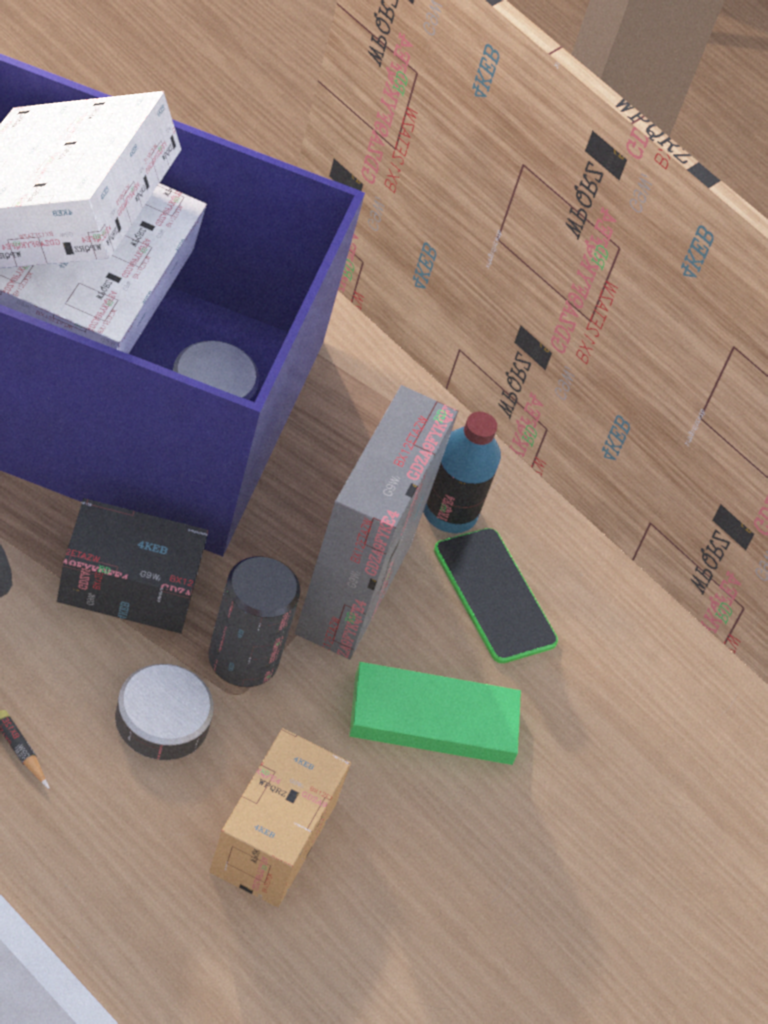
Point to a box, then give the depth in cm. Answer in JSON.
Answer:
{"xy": [131, 565], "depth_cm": 231.3}

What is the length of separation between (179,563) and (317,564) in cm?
13.0

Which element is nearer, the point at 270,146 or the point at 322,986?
the point at 322,986

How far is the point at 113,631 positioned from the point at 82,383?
0.760 ft

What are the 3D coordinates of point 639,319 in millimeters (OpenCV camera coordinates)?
(277, -208, 2769)

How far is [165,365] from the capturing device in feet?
8.340

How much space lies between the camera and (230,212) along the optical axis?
249.9 centimetres

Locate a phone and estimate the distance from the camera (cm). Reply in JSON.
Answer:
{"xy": [495, 595], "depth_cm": 244.7}

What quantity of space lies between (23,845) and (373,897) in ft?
1.007

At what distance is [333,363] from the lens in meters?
2.592

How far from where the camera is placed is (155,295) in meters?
2.410

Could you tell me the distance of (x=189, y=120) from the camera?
13.110 ft

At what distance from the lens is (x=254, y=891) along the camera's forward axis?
86.81 inches

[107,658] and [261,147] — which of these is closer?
[107,658]

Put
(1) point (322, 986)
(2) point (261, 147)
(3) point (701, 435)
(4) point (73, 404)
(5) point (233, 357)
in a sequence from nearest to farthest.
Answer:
(1) point (322, 986) < (4) point (73, 404) < (5) point (233, 357) < (3) point (701, 435) < (2) point (261, 147)

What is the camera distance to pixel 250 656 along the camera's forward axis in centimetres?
229.2

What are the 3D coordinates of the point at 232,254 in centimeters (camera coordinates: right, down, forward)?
(-15.1, -25.6, 254.2)

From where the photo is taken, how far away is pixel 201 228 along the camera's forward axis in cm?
252.8

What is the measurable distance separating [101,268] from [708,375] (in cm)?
71.0
